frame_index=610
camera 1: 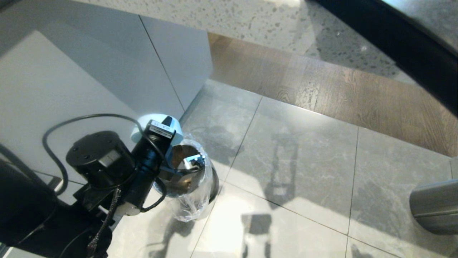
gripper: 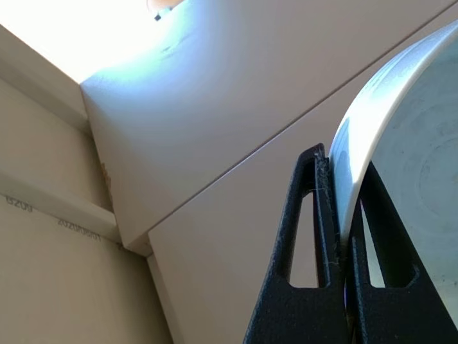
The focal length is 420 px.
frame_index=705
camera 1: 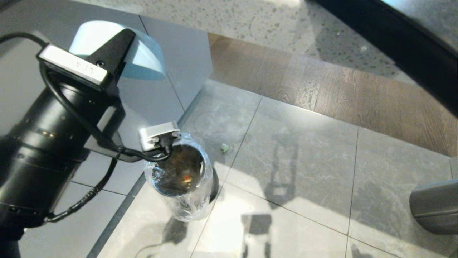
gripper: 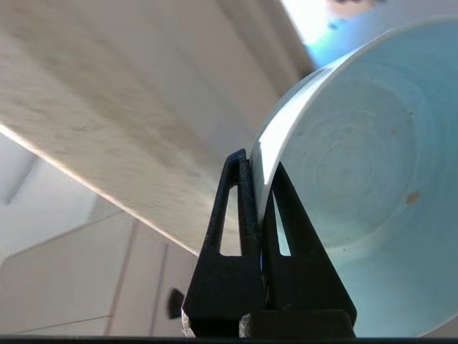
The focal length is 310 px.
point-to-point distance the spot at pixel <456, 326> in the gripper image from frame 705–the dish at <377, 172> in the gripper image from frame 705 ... 21 cm.
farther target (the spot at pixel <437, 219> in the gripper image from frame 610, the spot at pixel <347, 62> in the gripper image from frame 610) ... The spot at pixel <347, 62> in the gripper image from frame 610.
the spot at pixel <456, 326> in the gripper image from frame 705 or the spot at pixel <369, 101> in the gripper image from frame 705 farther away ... The spot at pixel <456, 326> in the gripper image from frame 705.
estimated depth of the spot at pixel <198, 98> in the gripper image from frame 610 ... 57 cm.
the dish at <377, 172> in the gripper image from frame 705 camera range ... 18 cm.
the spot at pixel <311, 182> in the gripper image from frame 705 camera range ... 18 cm.
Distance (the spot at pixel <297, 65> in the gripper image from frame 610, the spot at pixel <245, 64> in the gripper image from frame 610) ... 8 cm.
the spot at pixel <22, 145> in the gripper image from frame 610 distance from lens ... 52 cm.
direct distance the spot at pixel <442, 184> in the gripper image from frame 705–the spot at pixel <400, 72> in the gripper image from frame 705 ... 8 cm.
